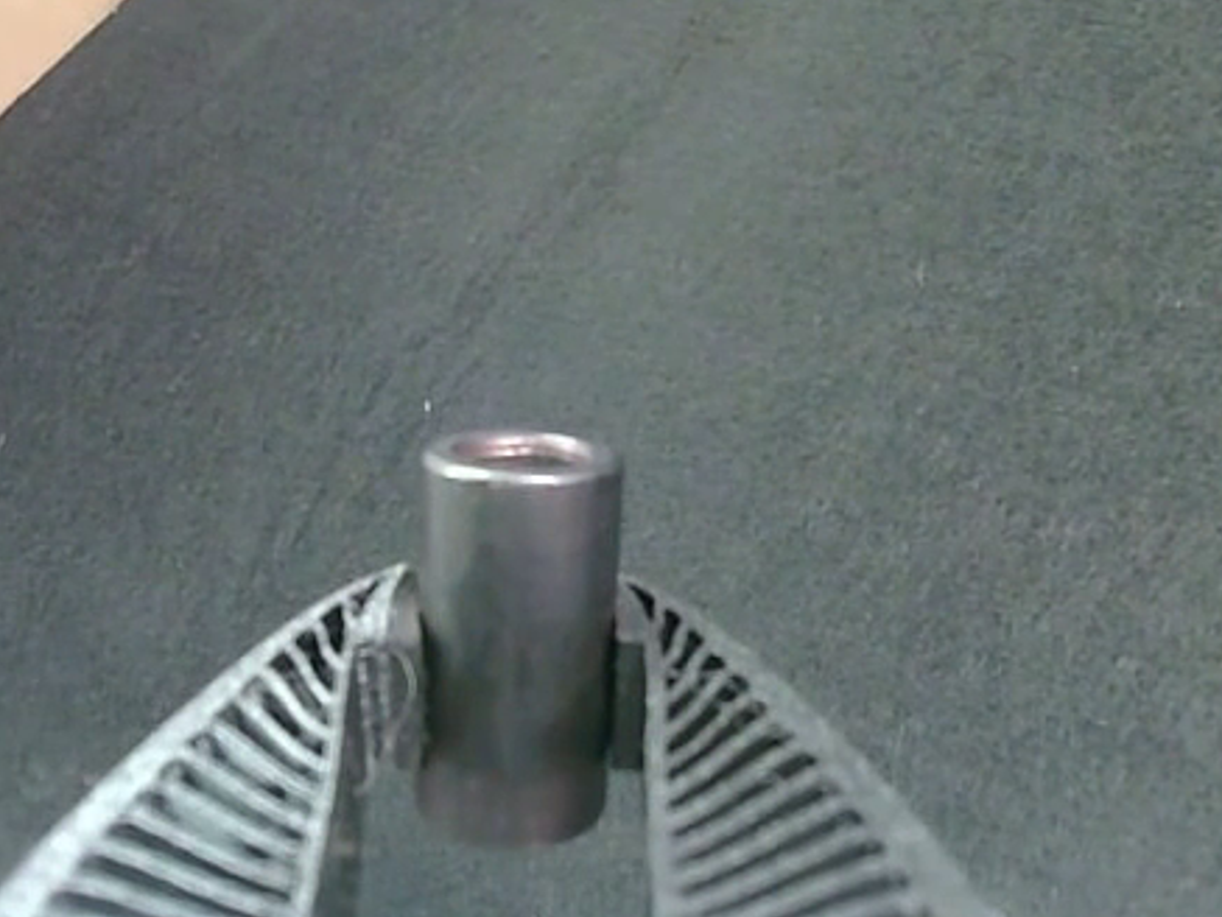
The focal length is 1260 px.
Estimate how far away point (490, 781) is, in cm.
12.0
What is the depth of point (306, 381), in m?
0.264
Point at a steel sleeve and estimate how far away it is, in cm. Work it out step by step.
Pixel: (521, 538)
Edge pixels: (493, 847), (534, 432)
Span in the image = √((534 - 493)² + (847 - 432)²) = 417 px
Actual span ≈ 4.0 cm
Distance = focal length · actual span / span in the image = 1260 · 4.0 / 417 = 12.1 cm
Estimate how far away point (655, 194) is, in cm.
26.2
